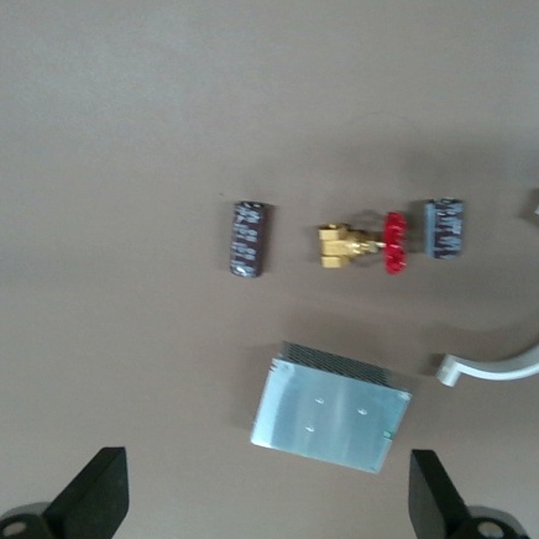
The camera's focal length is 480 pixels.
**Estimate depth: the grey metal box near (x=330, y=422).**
about 45.4 cm

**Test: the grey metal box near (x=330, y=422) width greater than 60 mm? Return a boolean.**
true

